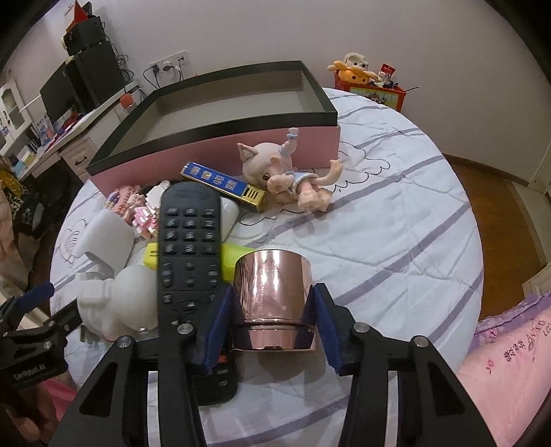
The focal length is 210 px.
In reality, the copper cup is thirty-six millimetres wide.
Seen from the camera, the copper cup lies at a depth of ninety-three millimetres.
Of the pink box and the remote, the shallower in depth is the remote.
